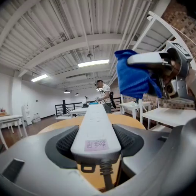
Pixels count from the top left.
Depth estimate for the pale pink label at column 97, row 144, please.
About 0.06 m
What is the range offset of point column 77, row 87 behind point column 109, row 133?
About 4.37 m
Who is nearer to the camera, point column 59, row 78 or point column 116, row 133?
Point column 116, row 133
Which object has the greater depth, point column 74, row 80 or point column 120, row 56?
Point column 74, row 80
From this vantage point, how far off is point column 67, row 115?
About 3.08 m
